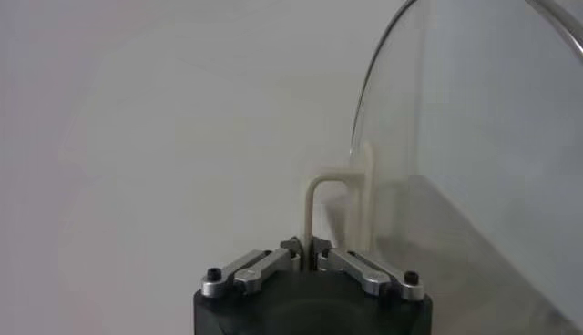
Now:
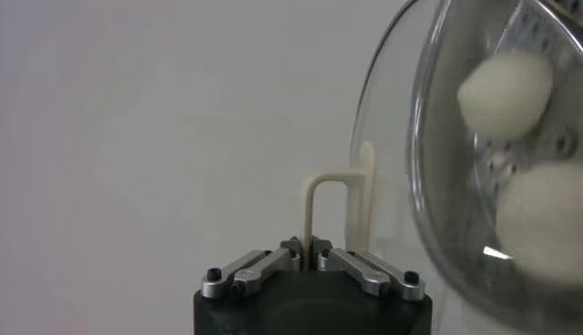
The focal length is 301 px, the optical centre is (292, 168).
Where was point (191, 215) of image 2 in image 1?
[133, 45]
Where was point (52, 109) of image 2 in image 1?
out of view
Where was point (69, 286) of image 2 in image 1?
[50, 161]
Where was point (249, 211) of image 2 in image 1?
[191, 22]
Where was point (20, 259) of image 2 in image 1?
out of view
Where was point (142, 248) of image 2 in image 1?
[100, 101]
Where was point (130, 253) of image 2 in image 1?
[91, 109]
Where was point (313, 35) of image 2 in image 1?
out of view
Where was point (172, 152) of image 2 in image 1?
out of view
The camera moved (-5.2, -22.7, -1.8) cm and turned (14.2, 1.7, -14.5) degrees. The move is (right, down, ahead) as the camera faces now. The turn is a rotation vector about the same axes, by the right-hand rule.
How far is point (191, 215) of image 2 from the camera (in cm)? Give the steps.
In image 1: (133, 45)
Lens distortion: small
With the camera's turn undone = (133, 45) rotated by (-14.2, -1.7, 14.5) degrees = (159, 90)
Disparity in y = 90 - 215 = -125 px
Pixels from centre = 90 - 168 = -78 px
Depth = (focal length * move down - pixels from centre * move ahead) / disparity = (301 * (-22.7) - (-78) * (-1.8)) / (-125) = (-6832.7 - 140.4) / (-125) = -6973.1 / (-125) = 55.8 cm
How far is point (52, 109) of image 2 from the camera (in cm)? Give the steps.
In image 1: out of view, so can't triangulate
Depth ~ 51.6 cm
